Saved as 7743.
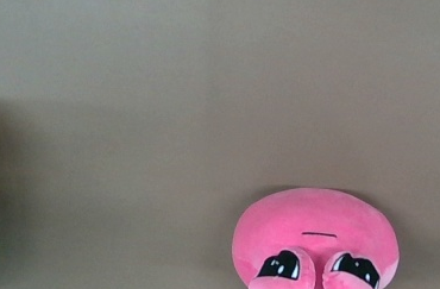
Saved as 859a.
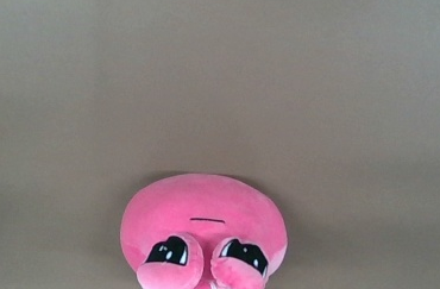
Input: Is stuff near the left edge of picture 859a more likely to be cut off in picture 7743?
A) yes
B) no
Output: B) no
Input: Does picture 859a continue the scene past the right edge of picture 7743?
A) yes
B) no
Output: A) yes
